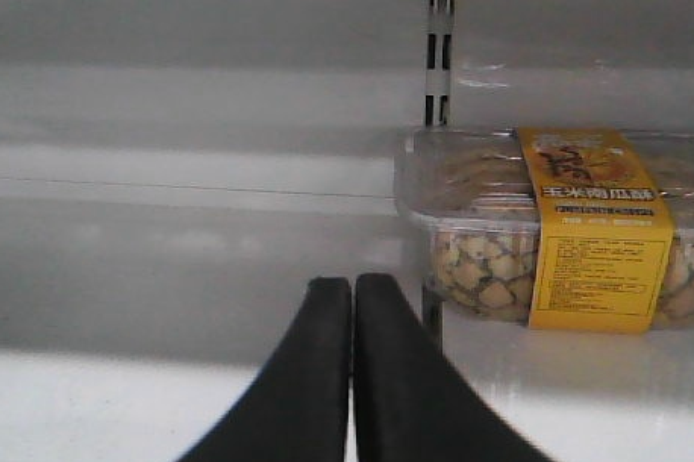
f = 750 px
Of two statements, 'the box seen at x=464, y=190 is left of the centre' and 'the box seen at x=464, y=190 is right of the centre', which is true, the first or the second?
[a] the first
[b] the second
b
To put the box seen at x=464, y=190 dead centre, is aiming the camera a bit more to the left the correct fix?
[a] yes
[b] no
b
